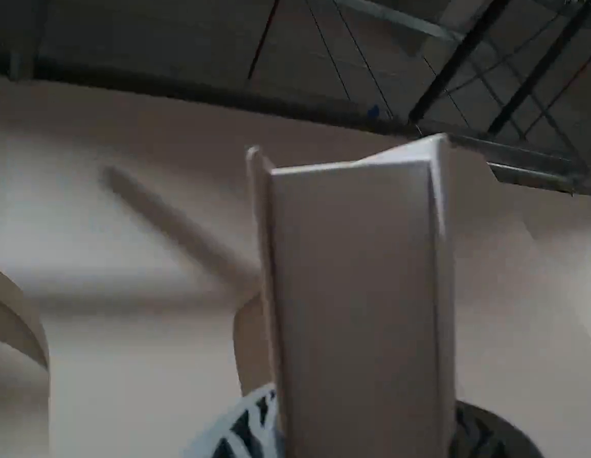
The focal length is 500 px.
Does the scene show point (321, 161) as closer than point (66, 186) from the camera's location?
No

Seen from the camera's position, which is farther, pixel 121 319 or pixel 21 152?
pixel 21 152

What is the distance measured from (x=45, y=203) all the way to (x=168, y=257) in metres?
0.42

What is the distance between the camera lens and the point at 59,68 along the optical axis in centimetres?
196.5

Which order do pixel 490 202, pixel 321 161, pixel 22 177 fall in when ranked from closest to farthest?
pixel 22 177, pixel 321 161, pixel 490 202

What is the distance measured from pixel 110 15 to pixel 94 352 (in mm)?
3120

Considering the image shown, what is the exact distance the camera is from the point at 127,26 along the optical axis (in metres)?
3.79

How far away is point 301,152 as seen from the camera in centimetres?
222.2

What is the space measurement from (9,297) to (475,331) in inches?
62.95

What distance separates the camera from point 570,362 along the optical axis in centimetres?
194.1

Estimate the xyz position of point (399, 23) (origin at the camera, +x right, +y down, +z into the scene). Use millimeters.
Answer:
(917, -1917, 4509)

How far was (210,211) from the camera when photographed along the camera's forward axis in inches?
71.26

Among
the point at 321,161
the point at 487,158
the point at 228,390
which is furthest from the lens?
the point at 487,158

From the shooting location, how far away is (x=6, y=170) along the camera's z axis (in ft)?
5.33

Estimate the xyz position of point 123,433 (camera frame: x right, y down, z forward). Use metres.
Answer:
(-0.437, 0.504, 1.234)

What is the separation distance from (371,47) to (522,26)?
1.43 meters

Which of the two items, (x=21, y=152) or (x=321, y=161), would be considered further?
(x=321, y=161)

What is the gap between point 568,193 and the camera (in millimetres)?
3417

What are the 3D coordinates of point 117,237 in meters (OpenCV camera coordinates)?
(-0.563, 0.025, 1.610)

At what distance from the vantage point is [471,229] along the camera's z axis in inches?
90.62

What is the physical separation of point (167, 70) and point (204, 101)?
20.0cm

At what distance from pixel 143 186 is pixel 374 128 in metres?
1.28

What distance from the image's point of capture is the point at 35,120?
180.4 cm
